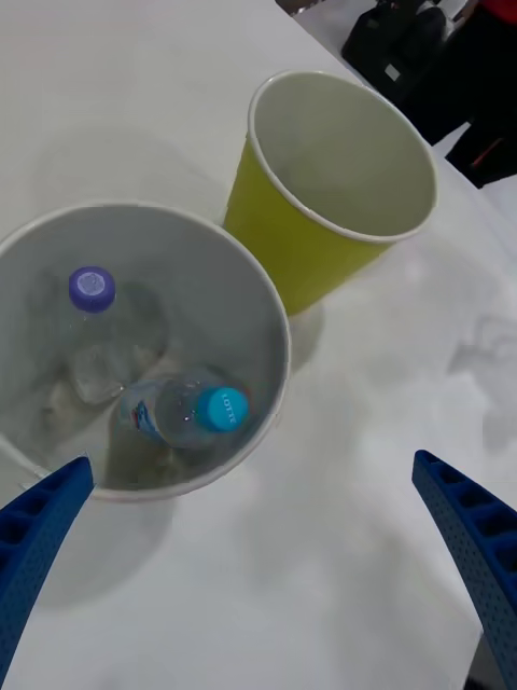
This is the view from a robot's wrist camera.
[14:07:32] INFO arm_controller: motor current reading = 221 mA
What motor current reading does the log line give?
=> The log line gives a motor current reading of 221 mA.
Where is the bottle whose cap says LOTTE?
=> Inside the larger round container.
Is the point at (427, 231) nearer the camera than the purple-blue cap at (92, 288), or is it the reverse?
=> the purple-blue cap at (92, 288)
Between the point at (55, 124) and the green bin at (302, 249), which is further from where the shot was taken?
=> the point at (55, 124)
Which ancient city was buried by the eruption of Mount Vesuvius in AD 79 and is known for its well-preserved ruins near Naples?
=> The city was Pompeii, which was buried under volcanic ash and pumice.
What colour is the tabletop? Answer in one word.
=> White
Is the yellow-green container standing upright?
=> Yes, it is upright.
